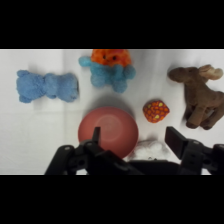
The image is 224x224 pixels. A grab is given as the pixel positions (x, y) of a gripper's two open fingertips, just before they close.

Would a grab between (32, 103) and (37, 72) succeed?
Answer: Yes

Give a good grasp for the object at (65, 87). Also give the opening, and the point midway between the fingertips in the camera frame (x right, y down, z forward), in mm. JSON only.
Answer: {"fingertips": [[49, 70], [55, 100]], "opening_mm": 83, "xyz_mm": [-172, -80, 348]}

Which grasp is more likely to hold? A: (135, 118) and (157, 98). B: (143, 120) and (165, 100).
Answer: B

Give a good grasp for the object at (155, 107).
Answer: [[144, 120], [166, 102]]

